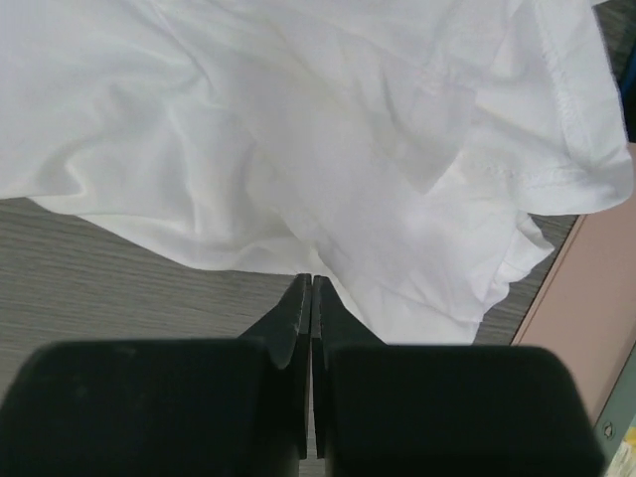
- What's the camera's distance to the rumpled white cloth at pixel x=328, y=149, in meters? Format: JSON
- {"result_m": 0.152}
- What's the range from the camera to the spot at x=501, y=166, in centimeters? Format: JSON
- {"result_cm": 15.8}
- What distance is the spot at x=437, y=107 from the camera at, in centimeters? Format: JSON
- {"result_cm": 14.7}
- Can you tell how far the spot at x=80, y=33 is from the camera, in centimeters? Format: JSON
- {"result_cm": 12.4}
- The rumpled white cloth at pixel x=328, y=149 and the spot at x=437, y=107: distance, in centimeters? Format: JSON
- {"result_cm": 4.4}
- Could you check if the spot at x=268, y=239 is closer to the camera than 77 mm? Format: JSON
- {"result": false}
